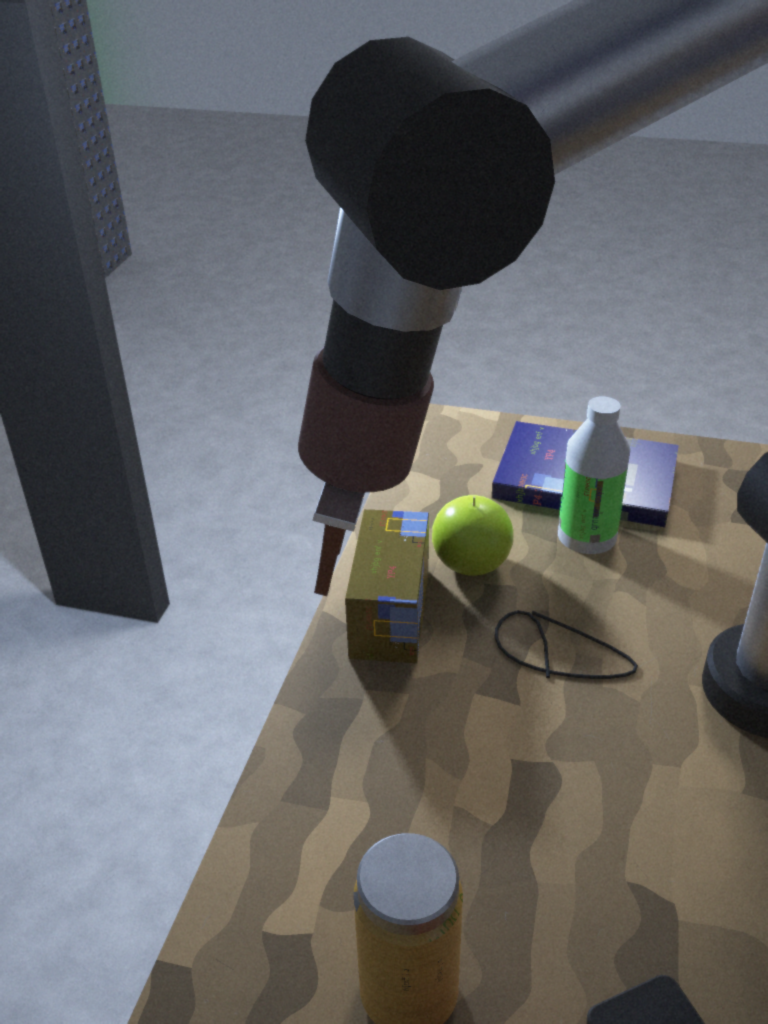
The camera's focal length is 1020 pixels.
Depth of the bottle near x=594, y=480 from the viewer? around 0.990 m
Depth of the box near x=388, y=586 from the viewer? around 0.901 m
Depth of the spot at x=404, y=842 from the viewer? around 0.625 m
Depth of the spot at x=316, y=557 from the viewer? around 2.511 m
Depth of the jar near x=408, y=930 from the viewer? around 0.588 m
Depth of the spot at x=434, y=99 from the viewer? around 0.401 m
Which sits closer to the camera, the spot at x=398, y=773 or the spot at x=7, y=41, in this frame? the spot at x=398, y=773
